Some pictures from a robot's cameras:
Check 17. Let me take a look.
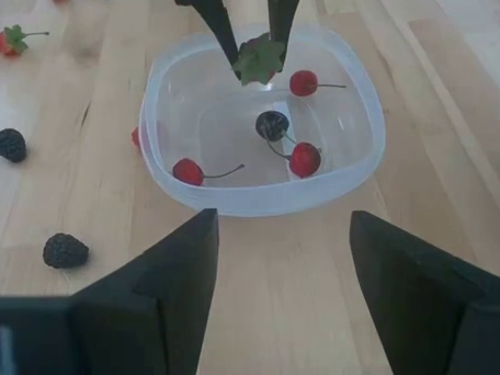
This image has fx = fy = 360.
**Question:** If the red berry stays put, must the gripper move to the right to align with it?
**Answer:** yes

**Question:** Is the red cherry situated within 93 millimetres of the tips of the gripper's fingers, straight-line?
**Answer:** no

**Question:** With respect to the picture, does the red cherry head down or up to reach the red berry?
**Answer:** down

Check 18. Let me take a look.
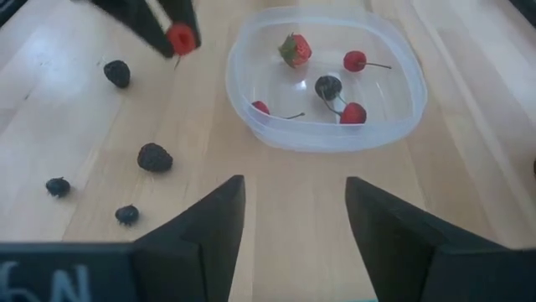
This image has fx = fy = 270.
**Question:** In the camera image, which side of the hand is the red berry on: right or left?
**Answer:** left

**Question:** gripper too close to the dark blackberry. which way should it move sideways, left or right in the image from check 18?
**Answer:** right

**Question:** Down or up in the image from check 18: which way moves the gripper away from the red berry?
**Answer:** down

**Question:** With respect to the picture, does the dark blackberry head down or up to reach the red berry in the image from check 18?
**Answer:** up

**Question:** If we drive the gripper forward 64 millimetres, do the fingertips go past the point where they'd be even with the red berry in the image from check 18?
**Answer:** no

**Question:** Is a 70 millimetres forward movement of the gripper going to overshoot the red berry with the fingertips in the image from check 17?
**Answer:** no

